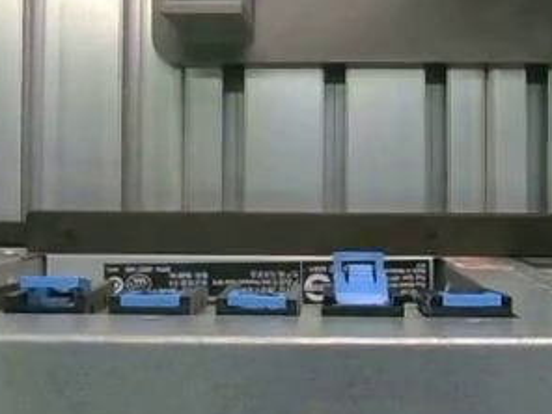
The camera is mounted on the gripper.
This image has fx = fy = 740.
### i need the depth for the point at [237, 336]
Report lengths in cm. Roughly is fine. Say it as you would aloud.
twelve centimetres

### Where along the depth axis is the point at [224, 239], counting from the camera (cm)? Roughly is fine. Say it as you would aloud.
twenty-seven centimetres

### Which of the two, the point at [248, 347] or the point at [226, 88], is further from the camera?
the point at [226, 88]

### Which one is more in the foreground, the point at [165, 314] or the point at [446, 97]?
the point at [165, 314]

